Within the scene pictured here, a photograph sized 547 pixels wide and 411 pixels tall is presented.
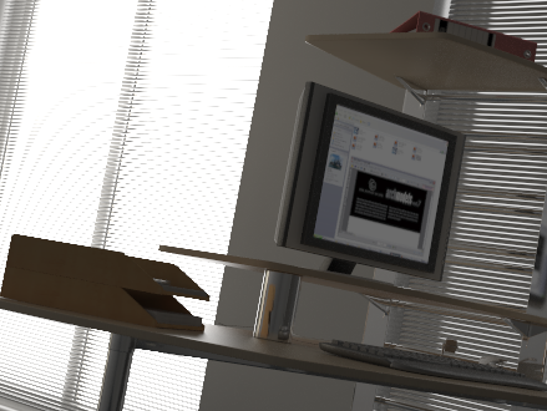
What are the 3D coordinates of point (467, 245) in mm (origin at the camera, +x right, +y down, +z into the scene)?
(513, 107, 2928)

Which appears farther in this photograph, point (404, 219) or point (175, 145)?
point (175, 145)

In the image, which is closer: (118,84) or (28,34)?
(118,84)

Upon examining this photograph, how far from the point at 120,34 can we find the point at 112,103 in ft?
1.12

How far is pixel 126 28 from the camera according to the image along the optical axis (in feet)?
17.6

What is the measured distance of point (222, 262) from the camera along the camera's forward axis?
2344 millimetres

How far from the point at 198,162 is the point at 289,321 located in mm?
2844

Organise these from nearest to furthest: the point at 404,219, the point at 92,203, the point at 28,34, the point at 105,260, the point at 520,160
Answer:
the point at 105,260 < the point at 404,219 < the point at 520,160 < the point at 92,203 < the point at 28,34

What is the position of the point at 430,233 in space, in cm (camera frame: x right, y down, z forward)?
(38, 7, 271)

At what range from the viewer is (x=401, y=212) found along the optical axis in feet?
8.68

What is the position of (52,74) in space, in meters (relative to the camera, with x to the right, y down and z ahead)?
(-1.12, -0.67, 5.62)

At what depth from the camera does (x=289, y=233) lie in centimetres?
245

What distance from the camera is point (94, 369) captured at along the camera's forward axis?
5222 mm

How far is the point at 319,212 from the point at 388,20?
1957 mm

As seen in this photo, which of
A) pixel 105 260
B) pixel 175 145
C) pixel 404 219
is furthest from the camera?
pixel 175 145

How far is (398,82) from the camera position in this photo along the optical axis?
9.96ft

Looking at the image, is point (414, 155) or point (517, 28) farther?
point (517, 28)

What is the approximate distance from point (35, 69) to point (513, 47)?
3746mm

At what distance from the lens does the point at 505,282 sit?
384cm

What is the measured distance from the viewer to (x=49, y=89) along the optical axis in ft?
18.5

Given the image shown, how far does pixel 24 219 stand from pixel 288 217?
11.1 ft

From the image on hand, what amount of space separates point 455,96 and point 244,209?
167cm

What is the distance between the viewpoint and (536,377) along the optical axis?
2713 millimetres
